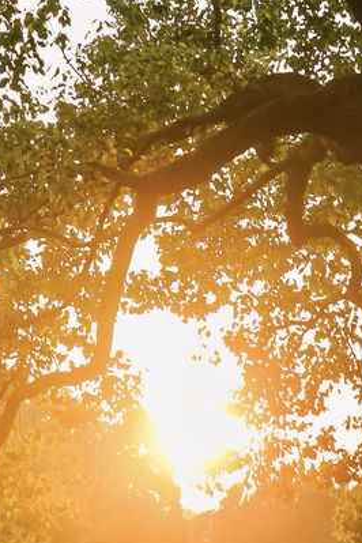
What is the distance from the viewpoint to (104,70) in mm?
11741

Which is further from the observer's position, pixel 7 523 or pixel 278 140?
pixel 278 140

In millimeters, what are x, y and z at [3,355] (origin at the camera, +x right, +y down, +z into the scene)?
(-1797, 855, 10759)

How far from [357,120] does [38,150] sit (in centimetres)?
358

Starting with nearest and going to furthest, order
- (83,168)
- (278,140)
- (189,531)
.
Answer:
(83,168)
(278,140)
(189,531)

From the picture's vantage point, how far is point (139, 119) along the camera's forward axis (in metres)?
10.7

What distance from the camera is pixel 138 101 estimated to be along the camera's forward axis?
1098 centimetres

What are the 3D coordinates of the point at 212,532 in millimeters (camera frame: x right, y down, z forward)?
(1792, 14651, 59365)

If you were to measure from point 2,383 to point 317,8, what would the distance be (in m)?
5.76

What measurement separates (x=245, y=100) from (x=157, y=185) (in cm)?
106

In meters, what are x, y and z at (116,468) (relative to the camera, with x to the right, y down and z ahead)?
(-3.52, 10.75, 57.73)

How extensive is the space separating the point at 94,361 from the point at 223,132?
2390 millimetres

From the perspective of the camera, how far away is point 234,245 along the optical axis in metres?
13.0

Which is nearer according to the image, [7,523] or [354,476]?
[7,523]

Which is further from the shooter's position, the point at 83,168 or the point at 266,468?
the point at 266,468

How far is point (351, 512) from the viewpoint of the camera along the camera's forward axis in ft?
42.0

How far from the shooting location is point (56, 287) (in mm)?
10920

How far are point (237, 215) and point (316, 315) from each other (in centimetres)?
154

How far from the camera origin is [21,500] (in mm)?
10744

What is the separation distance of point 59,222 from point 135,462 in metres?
48.9

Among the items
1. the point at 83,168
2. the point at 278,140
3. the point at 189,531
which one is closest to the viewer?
the point at 83,168

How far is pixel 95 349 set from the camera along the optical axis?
366 inches

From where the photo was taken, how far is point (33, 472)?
1102 centimetres
